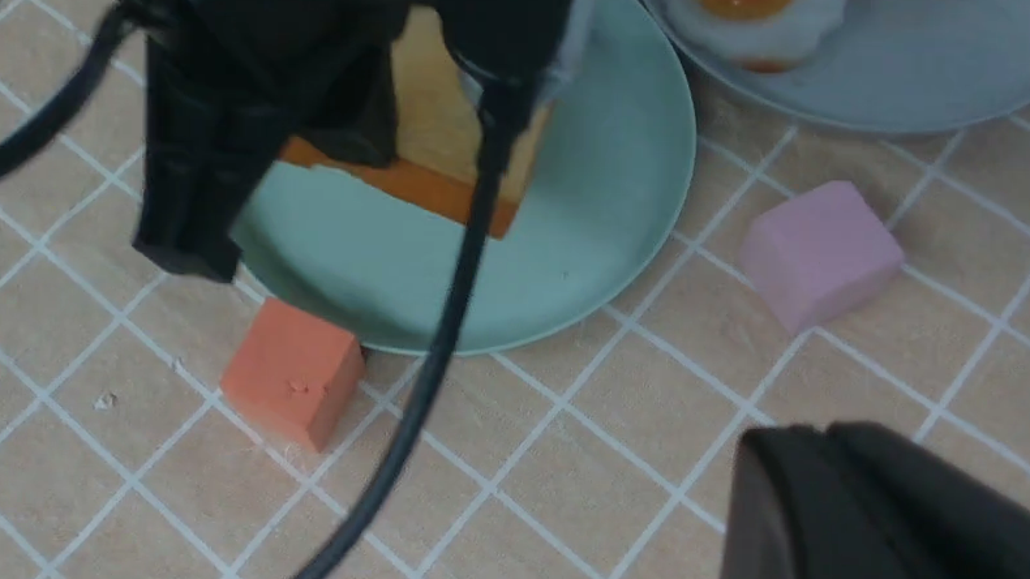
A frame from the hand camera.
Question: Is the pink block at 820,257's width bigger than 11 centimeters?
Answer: No.

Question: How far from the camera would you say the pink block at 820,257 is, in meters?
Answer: 0.394 meters.

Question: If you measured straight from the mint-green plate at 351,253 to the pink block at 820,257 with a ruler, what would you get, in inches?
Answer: 6.5 inches.

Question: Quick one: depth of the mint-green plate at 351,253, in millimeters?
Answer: 447 millimeters.

